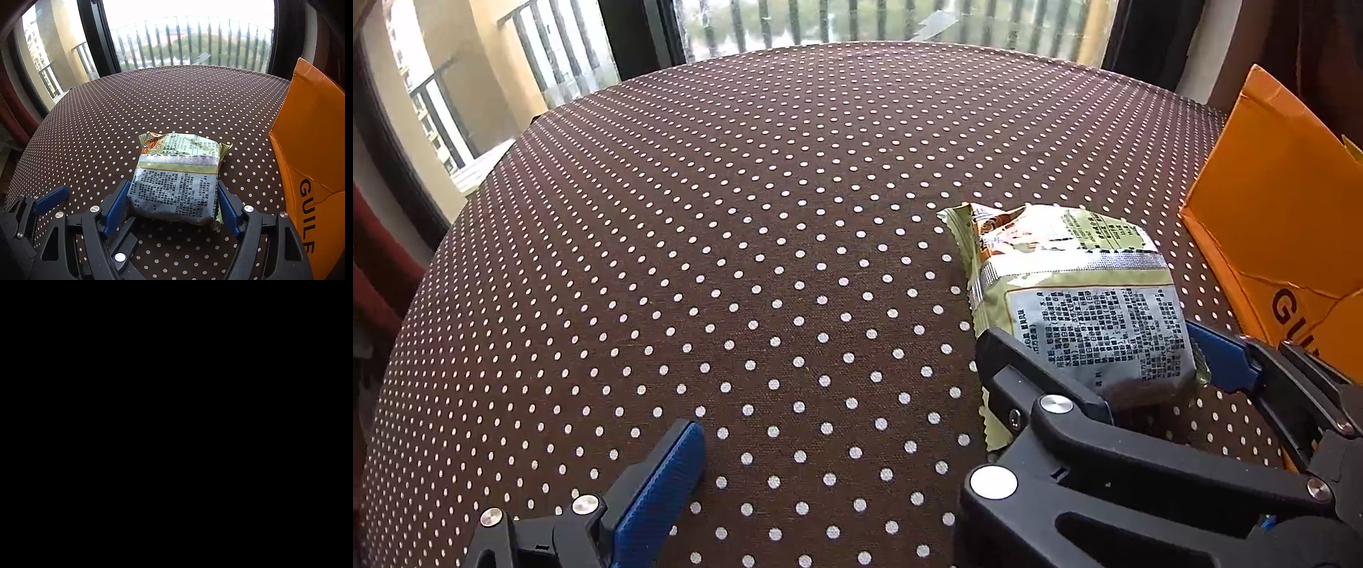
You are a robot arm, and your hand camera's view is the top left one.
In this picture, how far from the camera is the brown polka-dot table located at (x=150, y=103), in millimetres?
roughly 224 millimetres
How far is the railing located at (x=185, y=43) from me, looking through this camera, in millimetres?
roughly 424 millimetres
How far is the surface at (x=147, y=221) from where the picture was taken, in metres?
roughly 0.115 metres
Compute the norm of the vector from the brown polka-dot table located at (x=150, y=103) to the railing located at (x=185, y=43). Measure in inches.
roughly 16.3 inches
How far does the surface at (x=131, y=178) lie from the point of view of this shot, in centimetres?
roughly 14.3 centimetres
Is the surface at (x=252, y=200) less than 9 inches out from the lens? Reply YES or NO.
YES
